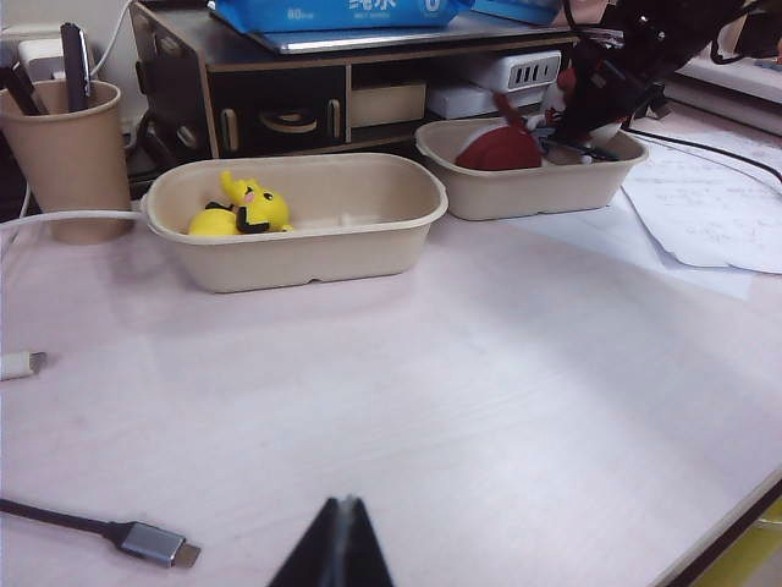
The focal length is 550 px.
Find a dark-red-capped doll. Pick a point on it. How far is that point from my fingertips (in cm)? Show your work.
Where the fingertips would meet: at (347, 517), depth: about 9.5 cm
Dark-red-capped doll: at (496, 149), depth: about 40.9 cm
Ahead = object depth - fingertip depth = 40.9 - 9.5 = 31.4 cm
Right of the fingertips: about 7.9 cm
Down from the fingertips: about -14.5 cm
Distance = sqrt(ahead^2 + right^2 + down^2) = sqrt(31.4^2 + 7.9^2 + (-14.5)^2) = 35.5 cm
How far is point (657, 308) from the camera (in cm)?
35.7
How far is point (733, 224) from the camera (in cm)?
45.9
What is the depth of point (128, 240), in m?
0.386
